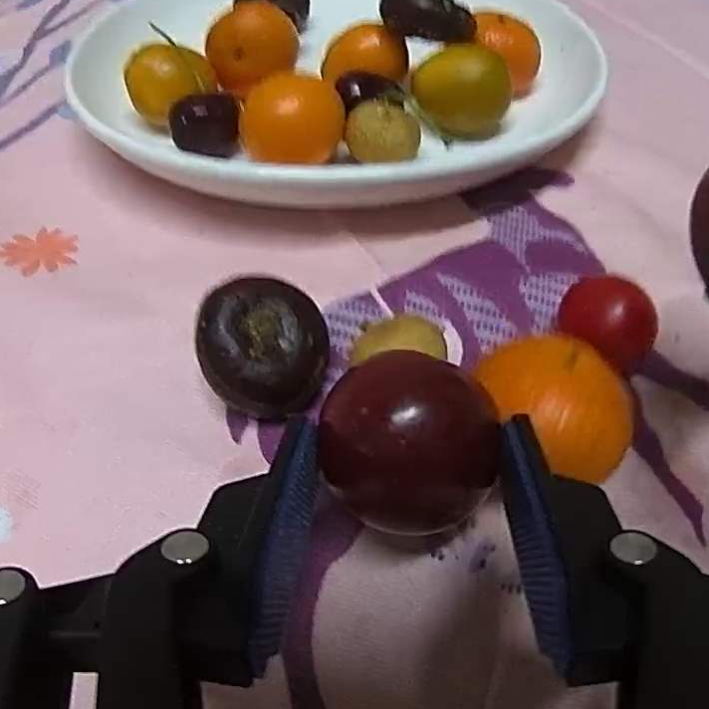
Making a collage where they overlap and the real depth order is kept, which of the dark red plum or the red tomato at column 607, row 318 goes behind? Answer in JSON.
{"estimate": "the red tomato"}
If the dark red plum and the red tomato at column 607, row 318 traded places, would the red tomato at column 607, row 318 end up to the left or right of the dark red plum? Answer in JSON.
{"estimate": "left"}
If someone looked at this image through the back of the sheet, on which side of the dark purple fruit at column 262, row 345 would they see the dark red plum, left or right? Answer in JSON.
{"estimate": "left"}
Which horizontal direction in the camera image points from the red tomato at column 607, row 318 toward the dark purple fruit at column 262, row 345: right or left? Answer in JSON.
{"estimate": "left"}
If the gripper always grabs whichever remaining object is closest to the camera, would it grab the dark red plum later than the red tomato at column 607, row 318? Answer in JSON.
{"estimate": "no"}
